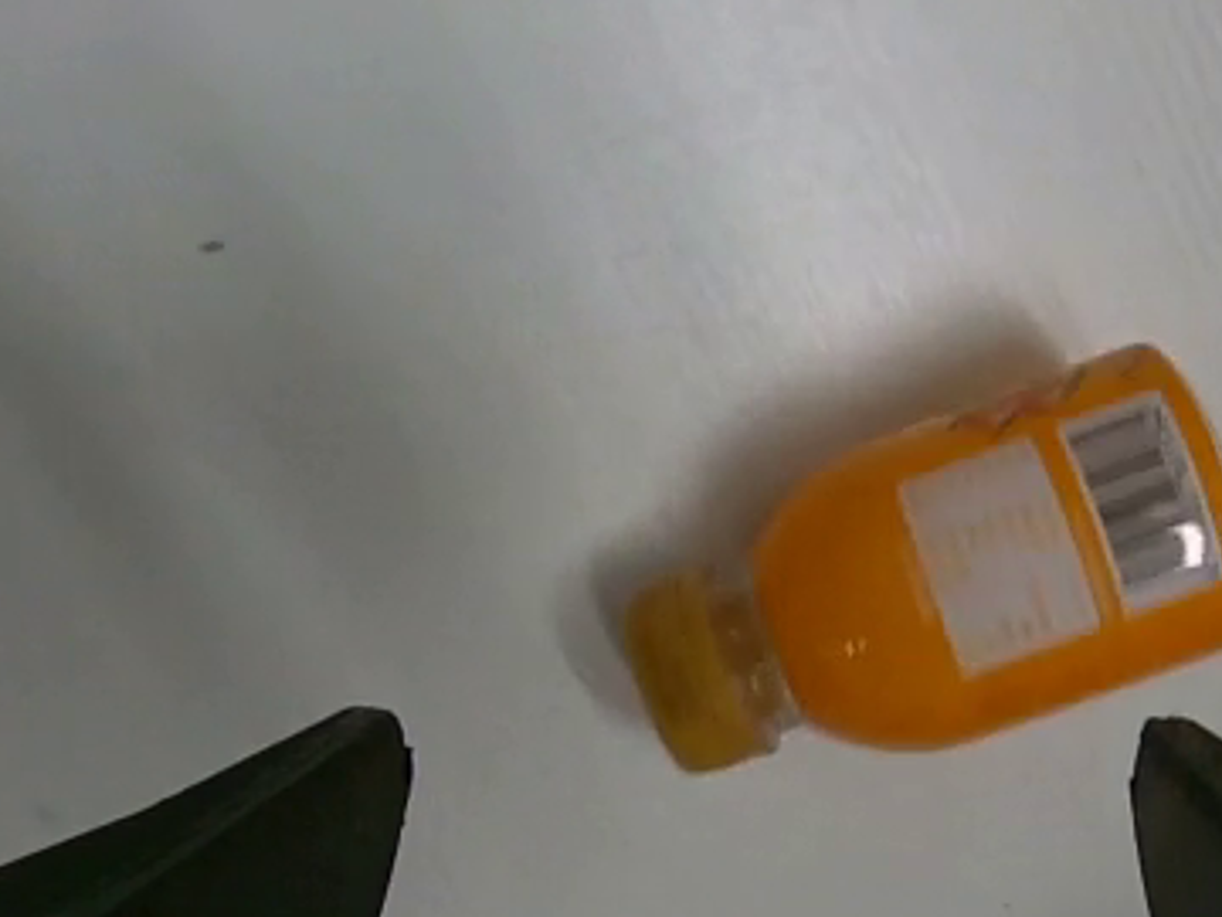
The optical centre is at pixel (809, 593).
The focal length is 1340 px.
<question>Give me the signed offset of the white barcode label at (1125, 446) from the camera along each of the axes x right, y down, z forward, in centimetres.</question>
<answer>(5.8, -2.7, 24.7)</answer>
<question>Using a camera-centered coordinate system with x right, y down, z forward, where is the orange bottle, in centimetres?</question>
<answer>(4.0, -0.7, 24.4)</answer>
